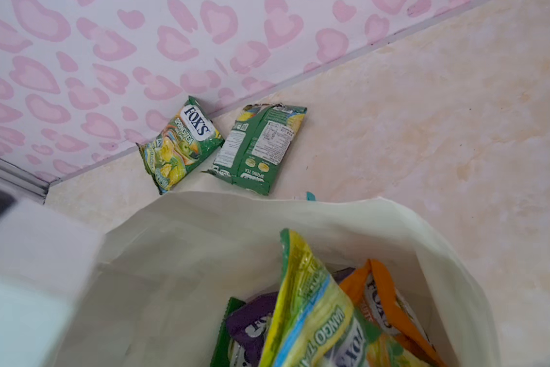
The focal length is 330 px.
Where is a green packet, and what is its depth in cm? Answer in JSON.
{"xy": [248, 160], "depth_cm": 49.6}
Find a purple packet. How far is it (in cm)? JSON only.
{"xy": [242, 330], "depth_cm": 27.6}
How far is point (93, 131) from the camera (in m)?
0.685
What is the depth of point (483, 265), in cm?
33.8
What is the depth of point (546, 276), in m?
0.312
